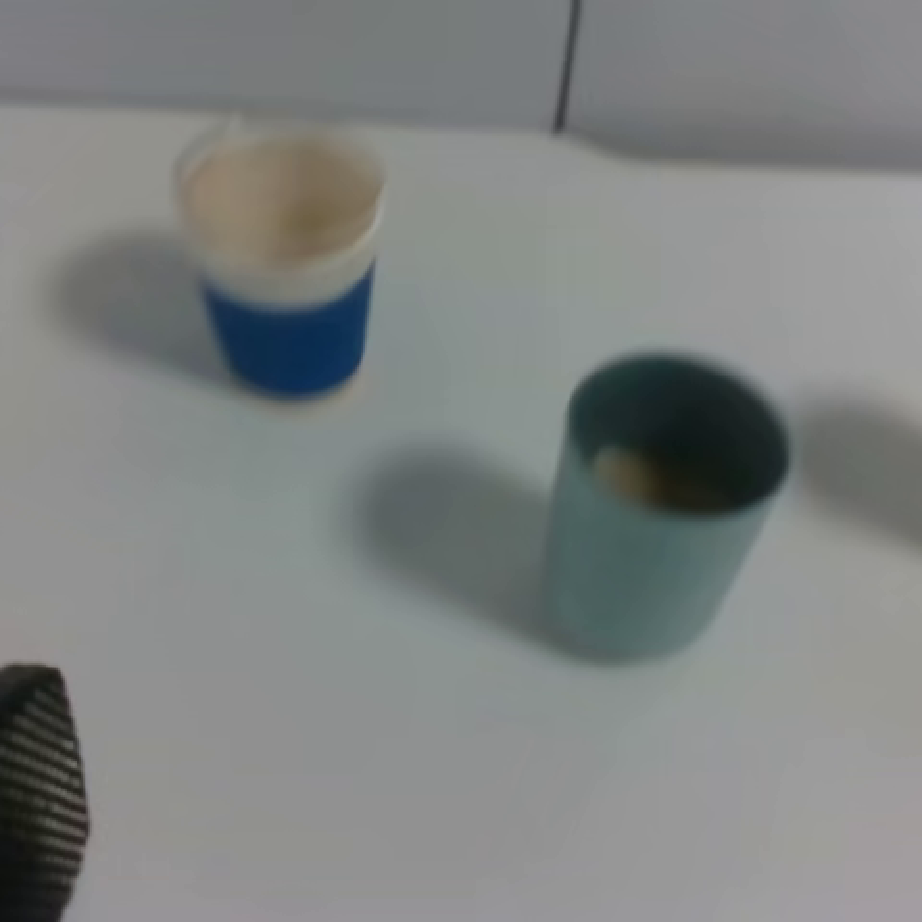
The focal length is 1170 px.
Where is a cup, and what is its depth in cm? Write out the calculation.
Position in the image: (277, 202)
Edges: (193, 253), (373, 269)
Apparent size = √((373 − 193)² + (269 − 253)²) = 181 px
True size ≈ 6.8 cm
Distance from the camera = focal length × true size / apparent size = 1170 × 6.8 / 181 = 44.0 cm
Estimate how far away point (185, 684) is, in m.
0.393
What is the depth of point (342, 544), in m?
0.442
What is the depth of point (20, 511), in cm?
44.0
